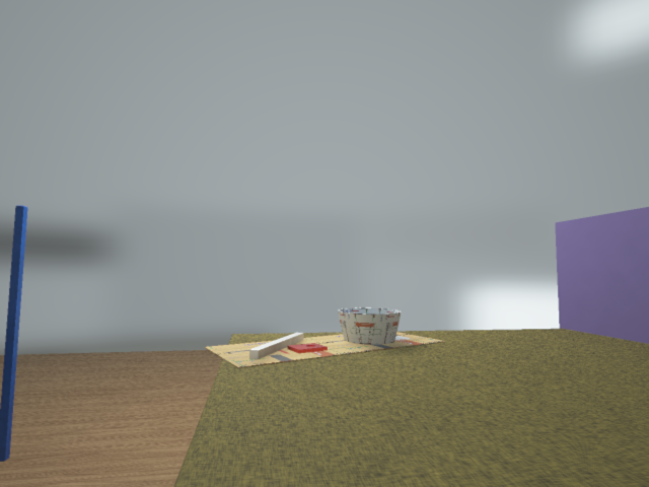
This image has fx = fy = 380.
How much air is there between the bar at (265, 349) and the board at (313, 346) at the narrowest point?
1 cm
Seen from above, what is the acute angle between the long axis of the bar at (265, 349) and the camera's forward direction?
19°
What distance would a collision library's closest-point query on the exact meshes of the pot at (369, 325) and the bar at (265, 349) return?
10 cm
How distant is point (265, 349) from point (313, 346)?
14 cm
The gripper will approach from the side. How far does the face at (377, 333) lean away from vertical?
14°
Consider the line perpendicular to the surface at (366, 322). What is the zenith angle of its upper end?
79°
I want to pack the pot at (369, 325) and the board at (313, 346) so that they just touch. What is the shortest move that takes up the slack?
11 cm
